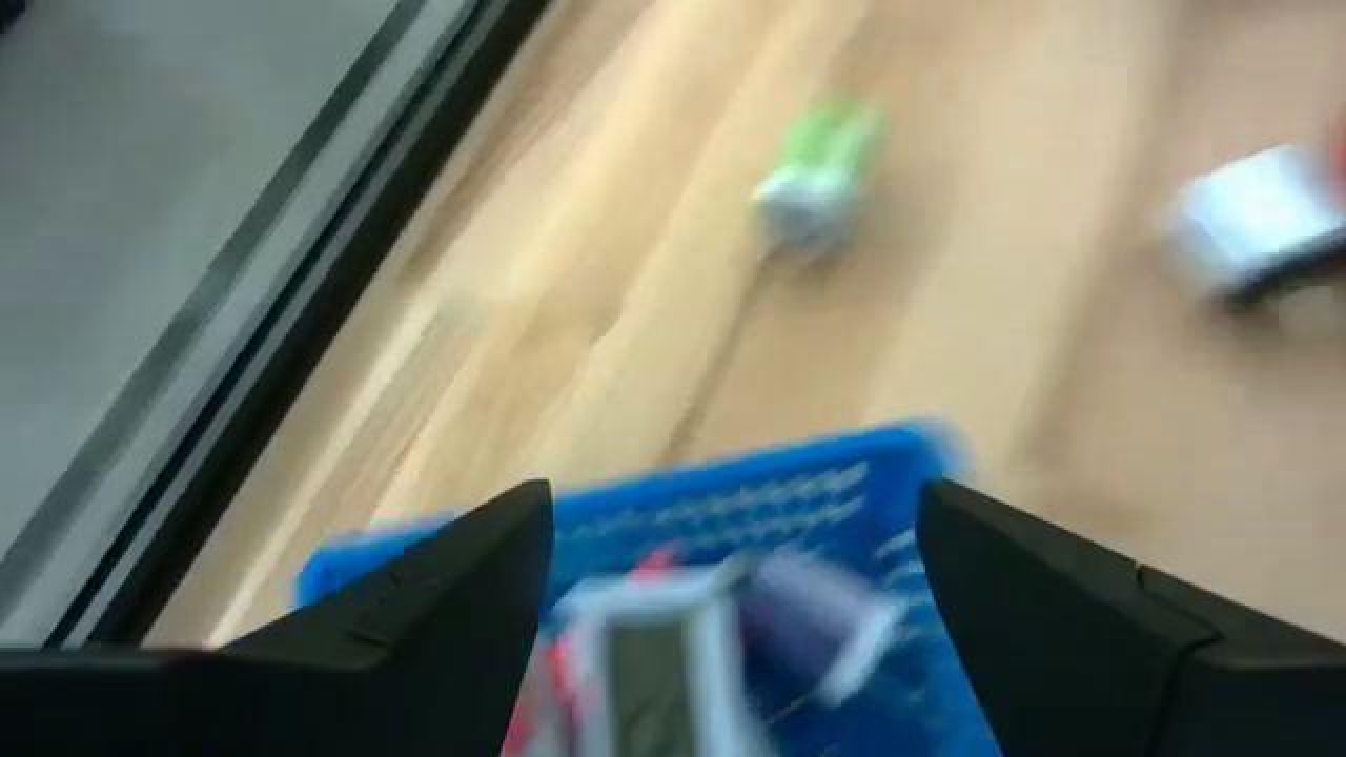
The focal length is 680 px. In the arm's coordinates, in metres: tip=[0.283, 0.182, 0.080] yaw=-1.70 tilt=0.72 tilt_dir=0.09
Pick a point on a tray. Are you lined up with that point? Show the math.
Tray: at (844, 495)
Where the gripper would land if lowered straight down: (774, 552)
Gap right in the picture ≈ 0.019 m
Gap up in the picture ≈ 0.012 m
Picture right, in the arm's axes = (cos(yaw), sin(yaw)) = (cos(-1.70), sin(-1.70)) = (-0.129, -0.992)
Picture up, in the arm's axes = (-sin(yaw), cos(yaw)) = (0.992, -0.129)
Move = gap right × picture right + gap up × picture up = 0.019 × (-0.129, -0.992) + 0.012 × (0.992, -0.129) = (0.009, -0.020) m
New position = tip + move = (0.283, 0.182) + (0.009, -0.020) = (0.292, 0.162) m
Length of the move = √(0.009² + (-0.020)²) = 0.022 m
Lined up (within 0.02 m)? 0.022 ≥ 0.02, so no
